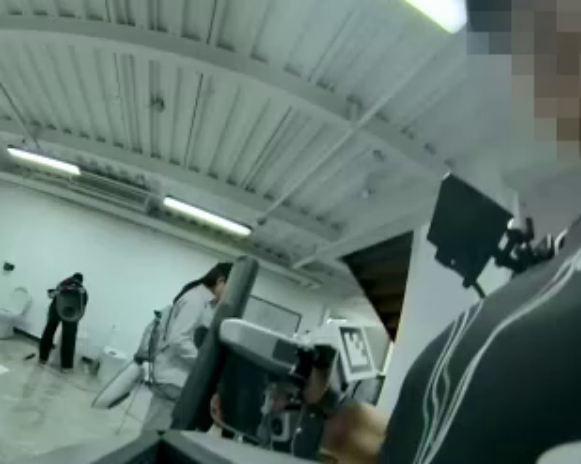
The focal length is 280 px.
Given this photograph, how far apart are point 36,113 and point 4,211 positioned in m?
2.187

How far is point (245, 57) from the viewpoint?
6.125 feet

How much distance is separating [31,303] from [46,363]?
1269mm

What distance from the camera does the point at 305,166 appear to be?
288.2cm

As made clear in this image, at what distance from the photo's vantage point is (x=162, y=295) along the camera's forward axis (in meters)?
4.034

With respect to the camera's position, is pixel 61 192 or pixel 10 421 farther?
pixel 61 192

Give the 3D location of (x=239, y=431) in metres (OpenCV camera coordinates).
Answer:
(-0.035, 0.193, 0.237)

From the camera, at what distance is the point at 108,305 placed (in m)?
3.583

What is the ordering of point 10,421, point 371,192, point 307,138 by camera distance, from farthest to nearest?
point 371,192 → point 307,138 → point 10,421

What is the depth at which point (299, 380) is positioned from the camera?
0.256m

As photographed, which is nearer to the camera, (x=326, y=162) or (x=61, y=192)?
(x=326, y=162)

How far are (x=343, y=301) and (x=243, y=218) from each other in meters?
2.492

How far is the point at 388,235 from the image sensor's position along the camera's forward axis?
319.6cm

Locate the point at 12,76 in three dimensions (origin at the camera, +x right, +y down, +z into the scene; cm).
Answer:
(-247.1, -180.4, 181.9)

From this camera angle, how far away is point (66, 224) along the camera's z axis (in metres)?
3.584

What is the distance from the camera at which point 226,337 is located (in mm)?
235

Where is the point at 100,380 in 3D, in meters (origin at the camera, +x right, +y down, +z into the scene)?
(-2.331, 1.929, 2.737)

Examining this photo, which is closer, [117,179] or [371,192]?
[371,192]

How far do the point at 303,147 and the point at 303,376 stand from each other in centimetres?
255.5

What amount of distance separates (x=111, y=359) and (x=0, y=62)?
382.5 cm

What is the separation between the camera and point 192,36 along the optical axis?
1.751 m

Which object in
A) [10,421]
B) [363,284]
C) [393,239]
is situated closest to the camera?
[10,421]

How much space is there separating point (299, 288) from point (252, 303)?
1976 mm
